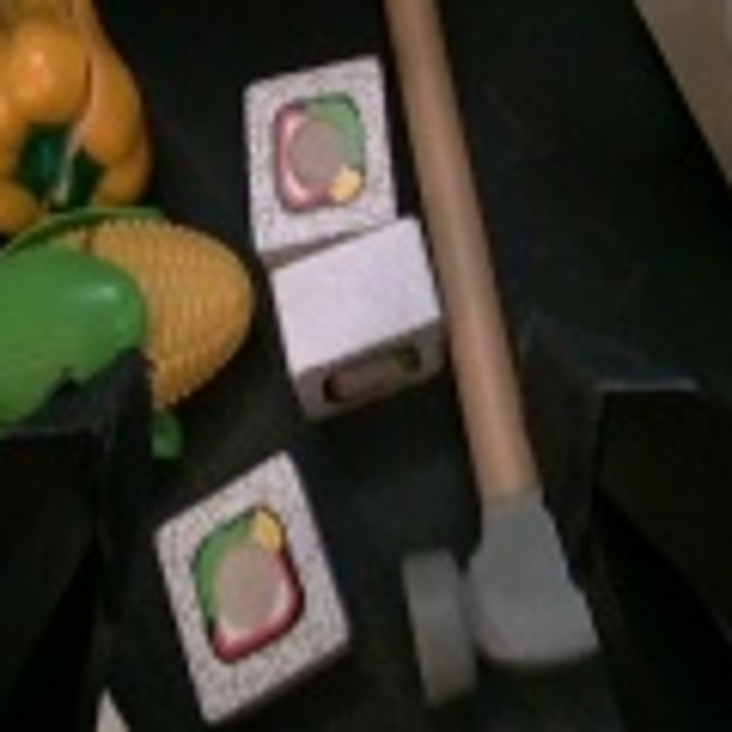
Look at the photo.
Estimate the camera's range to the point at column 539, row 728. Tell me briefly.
Estimated at 9.4 inches.

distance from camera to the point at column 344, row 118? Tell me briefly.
The camera is 10.0 inches from the point at column 344, row 118.

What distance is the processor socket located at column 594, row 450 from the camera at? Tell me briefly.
I can't see the processor socket here.

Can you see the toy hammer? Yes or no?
Yes.

